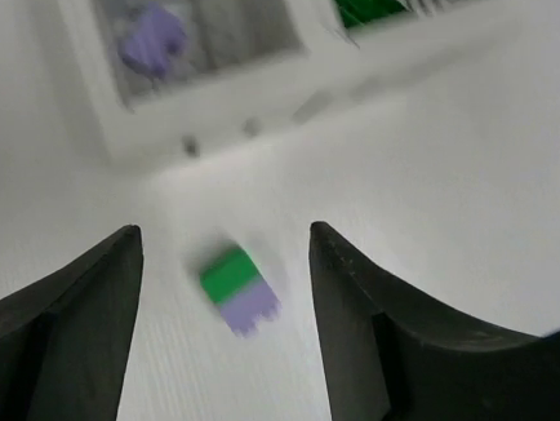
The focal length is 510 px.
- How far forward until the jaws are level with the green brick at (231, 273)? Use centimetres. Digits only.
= 6.0
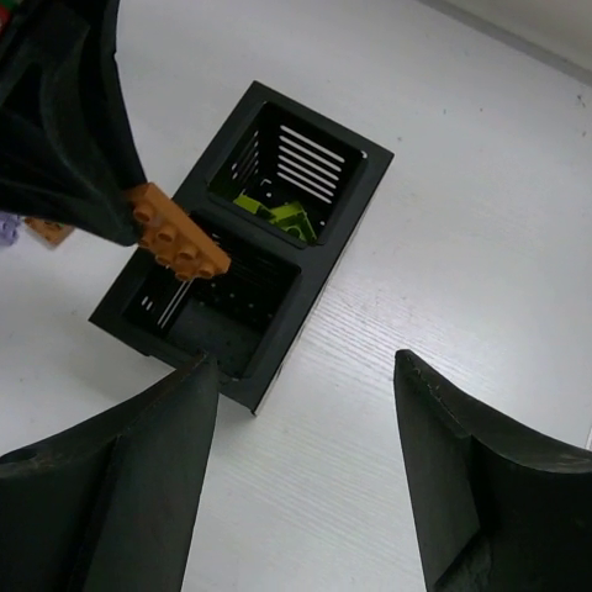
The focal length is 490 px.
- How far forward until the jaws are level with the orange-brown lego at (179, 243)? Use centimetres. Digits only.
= 10.1
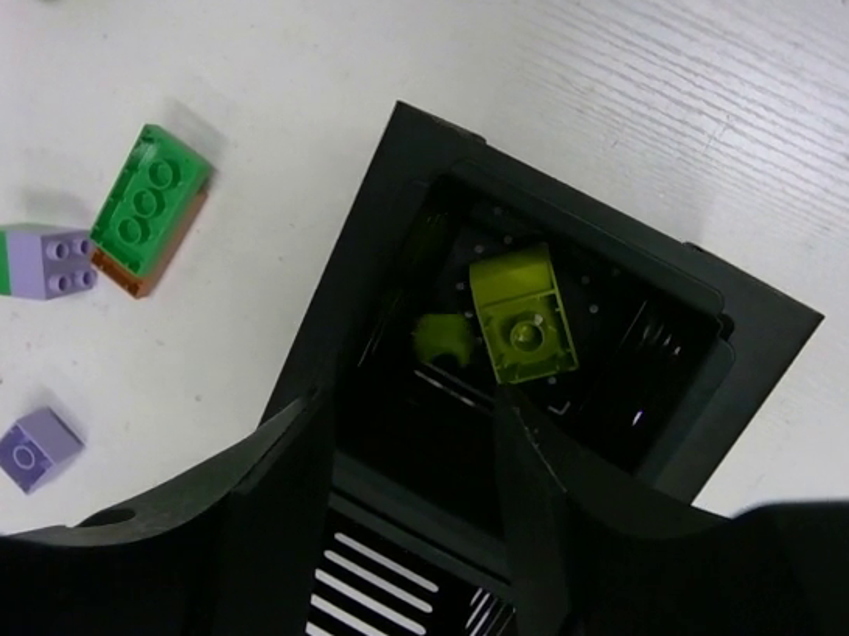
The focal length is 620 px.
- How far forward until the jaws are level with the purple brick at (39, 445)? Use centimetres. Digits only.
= 7.5
